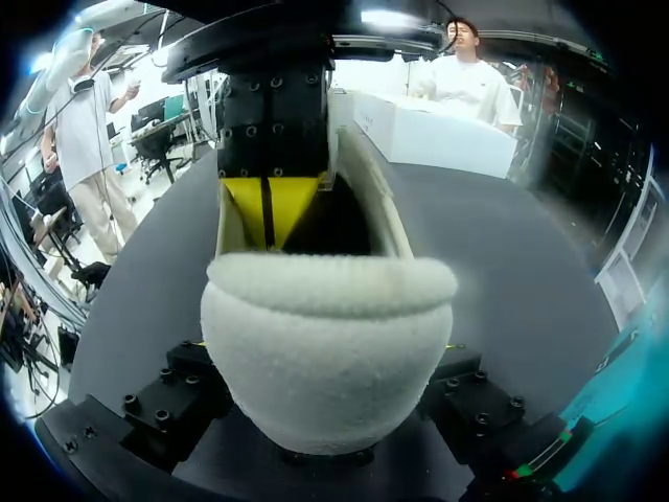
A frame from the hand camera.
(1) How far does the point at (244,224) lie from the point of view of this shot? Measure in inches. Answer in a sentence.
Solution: Looking through the camera, the point at (244,224) is about 4.0 inches away.
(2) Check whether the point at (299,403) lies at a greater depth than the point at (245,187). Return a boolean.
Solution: False
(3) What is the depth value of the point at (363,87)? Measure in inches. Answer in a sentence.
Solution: The camera's distance to the point at (363,87) comes out to 128.7 inches.
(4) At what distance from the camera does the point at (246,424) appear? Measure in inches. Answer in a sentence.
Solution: The z-distance from the camera to the point at (246,424) is 3.7 inches.
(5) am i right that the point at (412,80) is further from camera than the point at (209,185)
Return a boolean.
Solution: True
